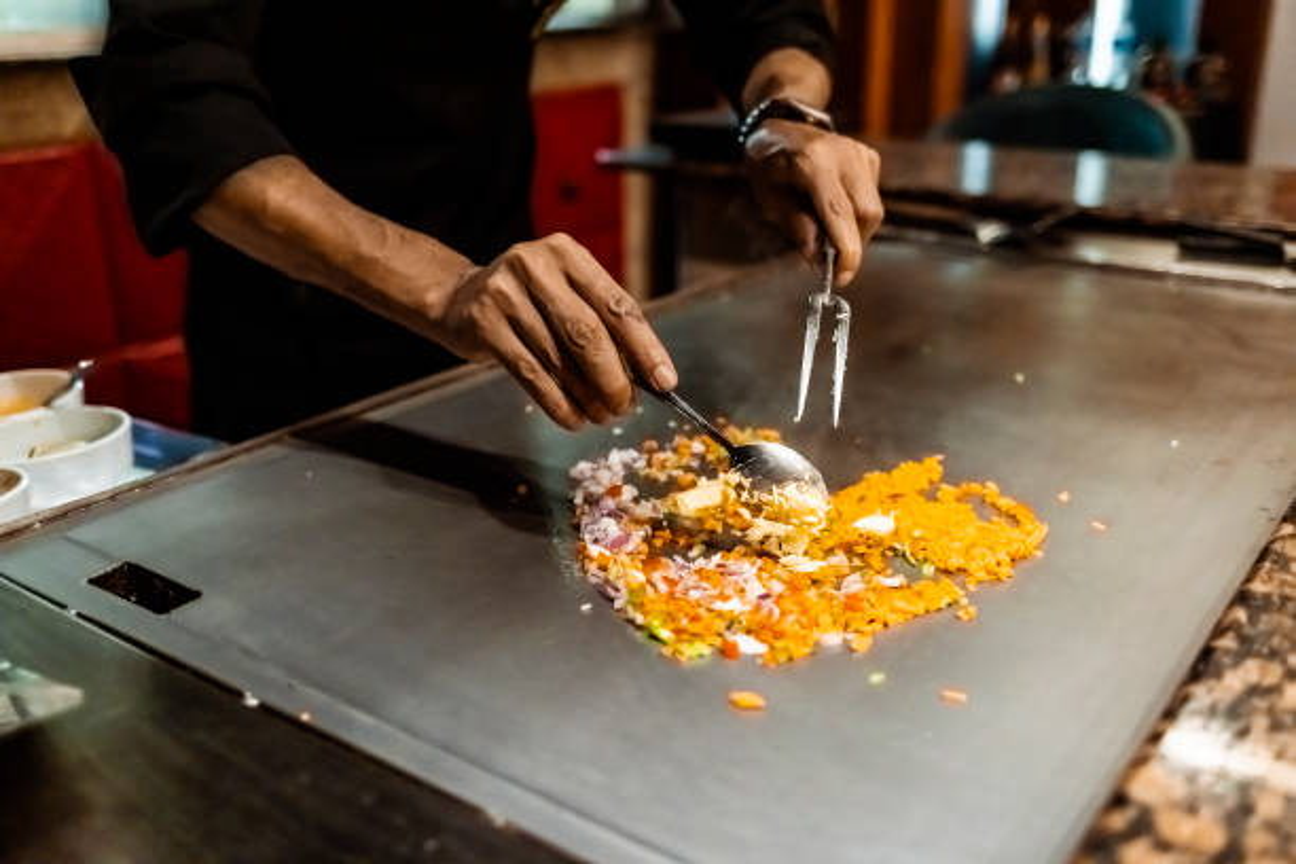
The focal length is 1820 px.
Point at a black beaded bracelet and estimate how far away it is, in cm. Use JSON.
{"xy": [782, 115], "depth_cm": 156.3}
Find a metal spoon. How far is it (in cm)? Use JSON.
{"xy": [752, 456], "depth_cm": 123.5}
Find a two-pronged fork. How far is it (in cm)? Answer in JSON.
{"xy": [814, 337], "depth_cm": 134.6}
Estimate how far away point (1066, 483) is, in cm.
124.3
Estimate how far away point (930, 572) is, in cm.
113.3
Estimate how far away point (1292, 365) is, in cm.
145.0
